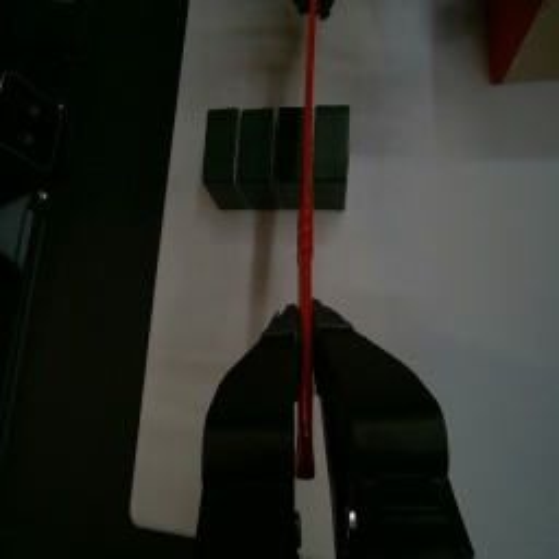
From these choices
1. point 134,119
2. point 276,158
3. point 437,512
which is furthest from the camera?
point 134,119

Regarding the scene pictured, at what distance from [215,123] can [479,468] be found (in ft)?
0.70

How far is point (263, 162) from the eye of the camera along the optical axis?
19.9cm

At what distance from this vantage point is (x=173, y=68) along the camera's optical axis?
0.25 metres

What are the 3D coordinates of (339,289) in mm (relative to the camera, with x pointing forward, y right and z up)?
(214, 36, -4)

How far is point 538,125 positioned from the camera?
213 mm

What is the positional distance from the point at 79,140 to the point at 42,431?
156mm

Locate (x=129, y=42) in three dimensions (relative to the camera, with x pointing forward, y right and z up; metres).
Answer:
(0.260, -0.117, 0.137)

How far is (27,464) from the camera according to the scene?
22.5cm

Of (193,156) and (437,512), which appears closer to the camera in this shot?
(437,512)

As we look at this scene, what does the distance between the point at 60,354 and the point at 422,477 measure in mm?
242

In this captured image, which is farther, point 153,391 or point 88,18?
point 88,18

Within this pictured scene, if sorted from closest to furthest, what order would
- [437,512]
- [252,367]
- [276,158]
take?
1. [437,512]
2. [252,367]
3. [276,158]

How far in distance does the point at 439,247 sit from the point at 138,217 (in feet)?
0.66

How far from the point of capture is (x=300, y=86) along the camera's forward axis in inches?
9.41

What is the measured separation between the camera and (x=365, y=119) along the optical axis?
0.23m

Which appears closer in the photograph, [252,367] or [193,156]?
[252,367]

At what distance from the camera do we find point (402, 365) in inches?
3.45

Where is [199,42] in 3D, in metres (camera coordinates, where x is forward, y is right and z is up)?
(0.252, -0.061, 0.132)

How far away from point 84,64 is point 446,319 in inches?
11.69

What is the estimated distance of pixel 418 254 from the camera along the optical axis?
0.694ft

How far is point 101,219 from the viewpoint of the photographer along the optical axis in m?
0.24

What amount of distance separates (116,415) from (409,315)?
0.19 metres
